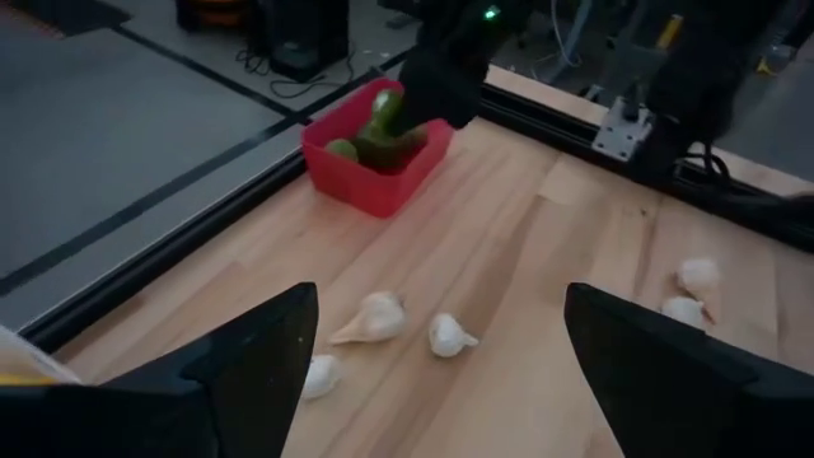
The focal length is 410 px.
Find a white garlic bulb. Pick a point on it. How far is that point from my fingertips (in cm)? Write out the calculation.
Where the fingertips would meet: at (447, 305), depth ~ 11.0 cm
White garlic bulb: at (450, 337), depth ~ 33.9 cm
Ahead = object depth - fingertip depth = 33.9 - 11.0 = 22.9 cm
Right of the fingertips ~ 2.4 cm
Down from the fingertips ~ 6.7 cm
Straight-line distance = sqrt(ahead**2 + right**2 + down**2) = sqrt(22.9**2 + 2.4**2 + 6.7**2) = 24.0 cm
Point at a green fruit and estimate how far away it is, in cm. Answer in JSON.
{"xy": [340, 146], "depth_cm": 45.0}
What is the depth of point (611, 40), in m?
3.042
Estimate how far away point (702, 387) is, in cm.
6.4
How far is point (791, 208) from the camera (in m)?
0.491
